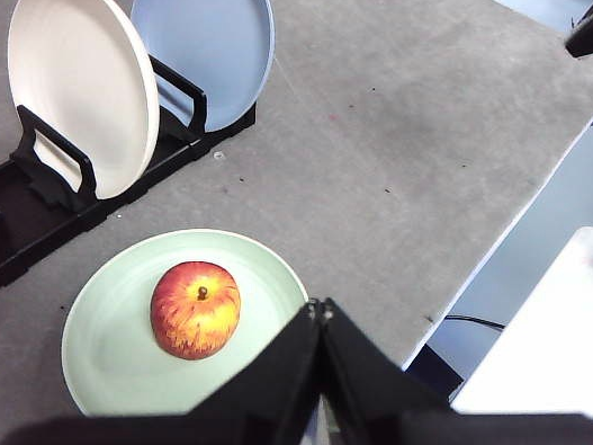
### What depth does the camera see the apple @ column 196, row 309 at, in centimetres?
Approx. 39.2 cm.

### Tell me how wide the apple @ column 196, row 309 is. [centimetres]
Approx. 6.8 cm.

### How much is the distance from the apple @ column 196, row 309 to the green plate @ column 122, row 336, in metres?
Approx. 0.088 m.

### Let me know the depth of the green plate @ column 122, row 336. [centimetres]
Approx. 43.3 cm.

